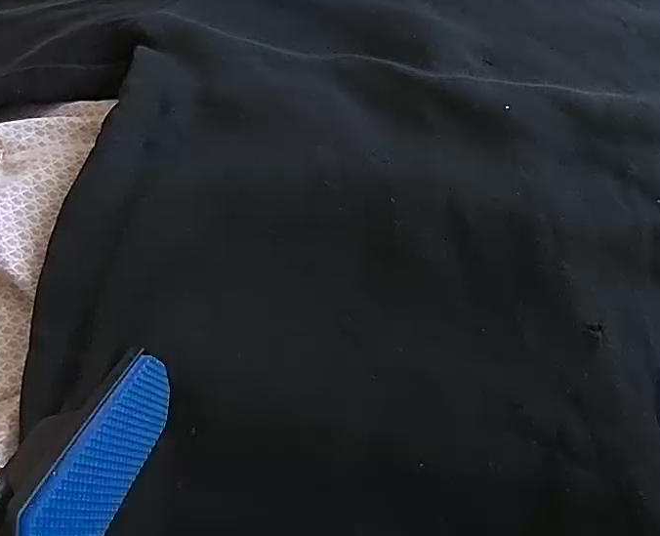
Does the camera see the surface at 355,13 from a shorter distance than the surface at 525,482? No
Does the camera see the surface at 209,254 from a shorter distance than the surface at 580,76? Yes
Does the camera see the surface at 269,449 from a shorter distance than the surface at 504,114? Yes
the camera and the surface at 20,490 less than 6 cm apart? No
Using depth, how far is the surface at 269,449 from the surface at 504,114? 15.8 cm
